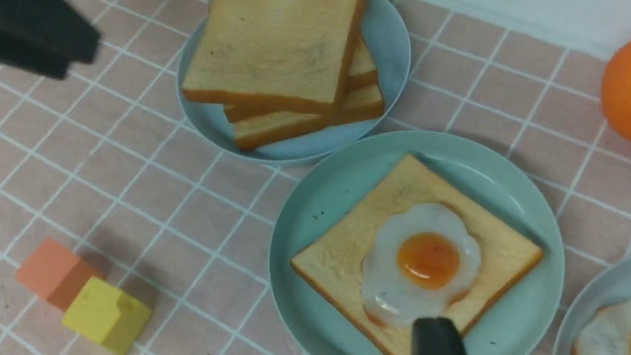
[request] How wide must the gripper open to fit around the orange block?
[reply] 43 mm.
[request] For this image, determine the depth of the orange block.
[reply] 402 mm.
